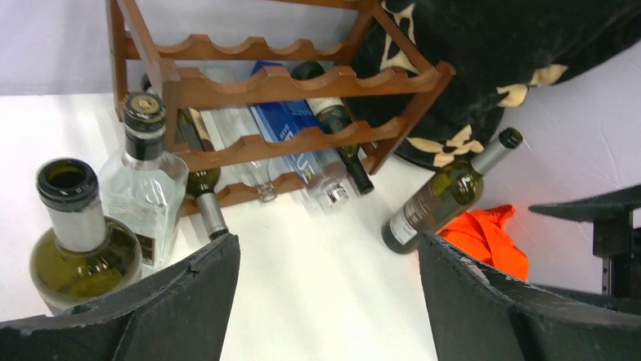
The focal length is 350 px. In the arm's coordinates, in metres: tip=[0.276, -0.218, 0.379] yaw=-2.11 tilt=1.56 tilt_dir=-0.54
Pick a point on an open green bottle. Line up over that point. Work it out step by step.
Open green bottle: pixel (78, 244)
Going straight down, the gripper lands: below the image
Error right in the image: about -0.126 m
Error up in the image: about 0.043 m
Image right, in the arm's axes = (cos(yaw), sin(yaw)) = (cos(-2.11), sin(-2.11)) = (-0.513, -0.858)
Image up, in the arm's axes = (-sin(yaw), cos(yaw)) = (0.858, -0.513)
Move = error right * image right + error up * image up = -0.126 * (-0.513, -0.858) + 0.043 * (0.858, -0.513) = (0.102, 0.086) m
Target = tip + move = (0.276, -0.218) + (0.102, 0.086) = (0.378, -0.132) m
Length of the move = sqrt(0.102^2 + 0.086^2) = 0.133 m
Lined up before moving (within 0.02 m)? 0.133 >= 0.02, so no
